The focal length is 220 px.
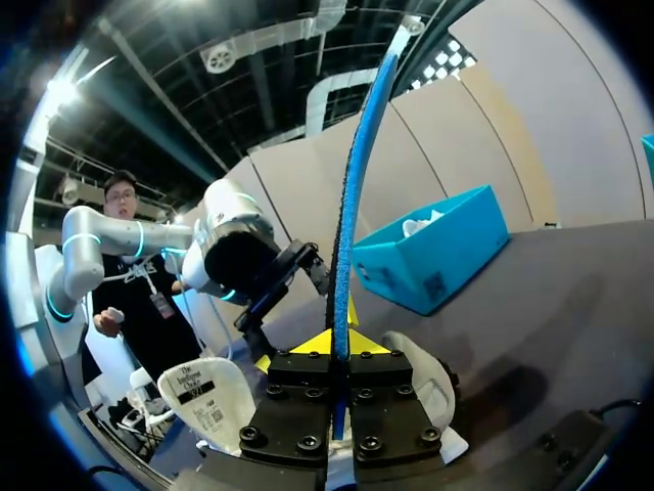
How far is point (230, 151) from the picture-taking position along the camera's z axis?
5100mm

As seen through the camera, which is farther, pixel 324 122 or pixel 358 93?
pixel 324 122

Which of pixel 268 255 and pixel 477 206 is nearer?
pixel 268 255

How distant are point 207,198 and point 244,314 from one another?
26.3 cm

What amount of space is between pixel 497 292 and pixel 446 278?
0.100 m

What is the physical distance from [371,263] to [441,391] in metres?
0.379

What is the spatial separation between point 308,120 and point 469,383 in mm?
6139

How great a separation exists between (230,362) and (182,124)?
571.3 cm

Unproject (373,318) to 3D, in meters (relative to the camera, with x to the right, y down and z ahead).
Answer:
(0.068, 0.144, 0.444)

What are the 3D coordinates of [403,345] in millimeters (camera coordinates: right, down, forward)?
(42, 64, 133)

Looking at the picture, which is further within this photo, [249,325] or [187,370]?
[249,325]

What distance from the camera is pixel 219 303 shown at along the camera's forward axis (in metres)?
1.784

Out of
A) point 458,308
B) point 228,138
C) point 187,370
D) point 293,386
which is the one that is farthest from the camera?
point 228,138

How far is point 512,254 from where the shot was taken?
0.340m

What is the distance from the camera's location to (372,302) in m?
0.539

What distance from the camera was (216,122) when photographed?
396.0cm

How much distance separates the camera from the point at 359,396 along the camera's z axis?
64 millimetres

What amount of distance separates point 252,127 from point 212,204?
602.7cm

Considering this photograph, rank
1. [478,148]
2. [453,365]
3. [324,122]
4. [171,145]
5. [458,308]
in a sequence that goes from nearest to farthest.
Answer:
[453,365], [458,308], [478,148], [171,145], [324,122]

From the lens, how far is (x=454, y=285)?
356 mm

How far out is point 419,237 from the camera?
13.37 inches

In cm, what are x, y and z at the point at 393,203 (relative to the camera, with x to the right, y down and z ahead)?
(46.4, -43.1, 184.4)

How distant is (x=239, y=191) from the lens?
0.347 meters
